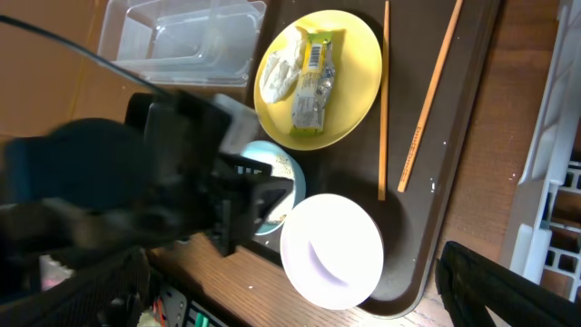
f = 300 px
**How wide does the yellow plate measure?**
Around 18.5 centimeters, I'd say.

